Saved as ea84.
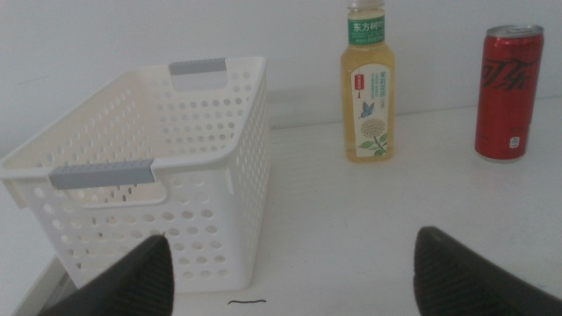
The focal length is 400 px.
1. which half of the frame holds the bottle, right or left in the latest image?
right
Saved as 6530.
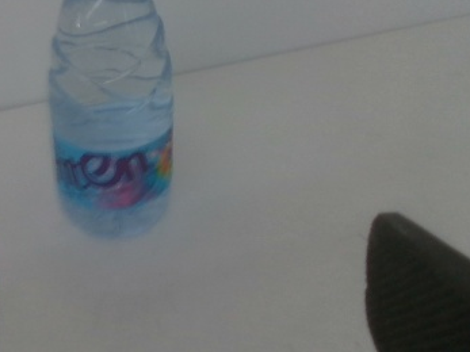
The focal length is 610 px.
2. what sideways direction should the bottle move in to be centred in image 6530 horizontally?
right
